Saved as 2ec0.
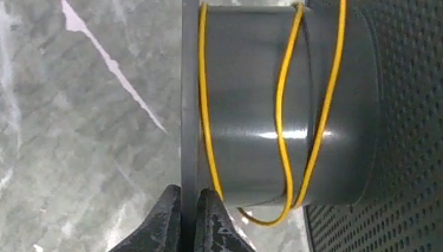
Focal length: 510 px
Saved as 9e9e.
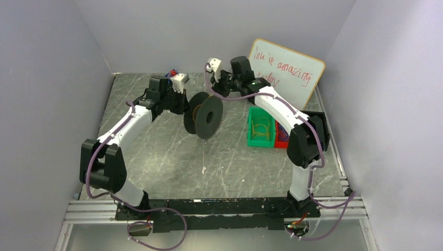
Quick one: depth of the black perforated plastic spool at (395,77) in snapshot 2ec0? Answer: The black perforated plastic spool at (395,77) in snapshot 2ec0 sits about 16.1 centimeters away.
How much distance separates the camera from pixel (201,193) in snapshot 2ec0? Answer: Close to 13.5 centimeters.
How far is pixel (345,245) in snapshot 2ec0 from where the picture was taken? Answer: Close to 19.3 centimeters.
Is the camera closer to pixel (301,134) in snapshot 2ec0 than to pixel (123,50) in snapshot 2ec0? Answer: yep
